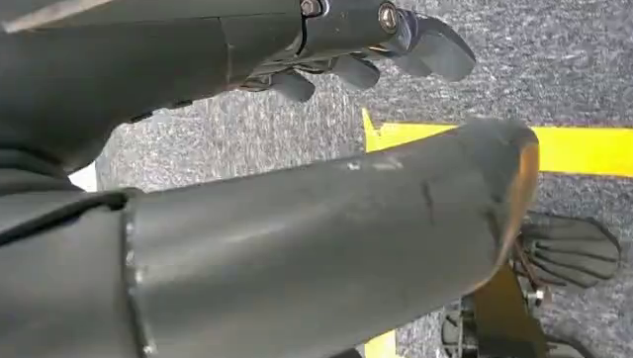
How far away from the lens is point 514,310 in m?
0.363

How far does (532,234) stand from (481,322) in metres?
0.317

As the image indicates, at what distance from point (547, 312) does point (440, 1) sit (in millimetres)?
507

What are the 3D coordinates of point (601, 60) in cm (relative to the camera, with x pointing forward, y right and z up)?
(52.8, 37.5, 15.6)

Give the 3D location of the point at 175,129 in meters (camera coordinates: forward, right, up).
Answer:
(1.209, -0.381, 0.137)

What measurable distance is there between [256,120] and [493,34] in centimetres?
55.4

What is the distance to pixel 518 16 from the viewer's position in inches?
23.23

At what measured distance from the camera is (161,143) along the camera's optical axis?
4.134 feet

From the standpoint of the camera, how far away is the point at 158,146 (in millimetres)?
1272

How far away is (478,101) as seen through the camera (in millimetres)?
646

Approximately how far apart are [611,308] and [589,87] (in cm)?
30.4

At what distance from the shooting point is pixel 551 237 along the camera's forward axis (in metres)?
0.588

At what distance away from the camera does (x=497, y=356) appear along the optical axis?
29.5 centimetres

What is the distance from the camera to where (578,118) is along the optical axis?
21.85 inches

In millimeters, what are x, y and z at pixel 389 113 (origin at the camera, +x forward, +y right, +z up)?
(756, 131, 117)

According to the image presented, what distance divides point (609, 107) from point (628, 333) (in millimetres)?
308

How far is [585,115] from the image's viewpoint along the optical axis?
1.803ft

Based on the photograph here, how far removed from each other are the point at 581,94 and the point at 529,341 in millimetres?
389
